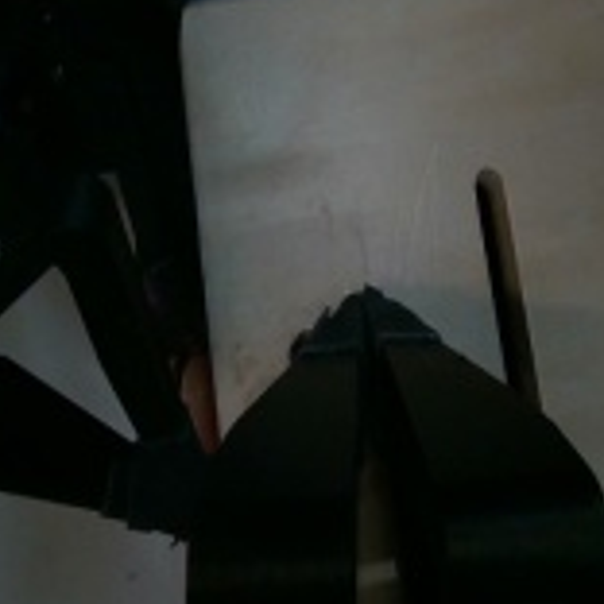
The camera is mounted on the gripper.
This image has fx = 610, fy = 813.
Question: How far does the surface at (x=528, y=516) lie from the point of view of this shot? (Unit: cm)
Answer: Approximately 7.1 centimetres.

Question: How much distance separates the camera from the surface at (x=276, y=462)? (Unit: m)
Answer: Approximately 0.081 metres.

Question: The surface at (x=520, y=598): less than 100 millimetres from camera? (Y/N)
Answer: Y.

